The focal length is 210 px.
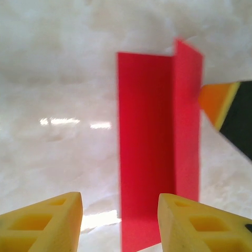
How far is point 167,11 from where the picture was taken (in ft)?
0.627

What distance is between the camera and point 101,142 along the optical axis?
175 millimetres

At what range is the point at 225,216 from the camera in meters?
0.070

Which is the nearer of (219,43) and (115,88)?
(115,88)

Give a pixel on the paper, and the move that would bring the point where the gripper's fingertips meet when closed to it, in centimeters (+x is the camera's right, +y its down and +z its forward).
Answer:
[154, 146], offset (2.9, -1.5, 10.6)

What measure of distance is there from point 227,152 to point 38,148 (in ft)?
0.690

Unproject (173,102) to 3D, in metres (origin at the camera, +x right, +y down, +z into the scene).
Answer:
(0.045, -0.023, 0.199)

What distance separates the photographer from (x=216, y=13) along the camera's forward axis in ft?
0.717

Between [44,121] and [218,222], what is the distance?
12.9 cm

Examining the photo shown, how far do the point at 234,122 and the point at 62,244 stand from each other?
11.2 centimetres

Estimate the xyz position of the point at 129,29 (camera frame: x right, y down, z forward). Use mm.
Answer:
(2, -82, 175)

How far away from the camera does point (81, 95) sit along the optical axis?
6.41 inches

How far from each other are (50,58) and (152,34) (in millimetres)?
93

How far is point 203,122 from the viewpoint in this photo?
0.743 ft

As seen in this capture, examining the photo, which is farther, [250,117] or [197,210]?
[250,117]

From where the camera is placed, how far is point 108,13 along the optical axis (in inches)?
6.52

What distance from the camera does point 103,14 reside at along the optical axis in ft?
0.538

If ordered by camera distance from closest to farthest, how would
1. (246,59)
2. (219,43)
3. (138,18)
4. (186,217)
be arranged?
(186,217) < (138,18) < (219,43) < (246,59)
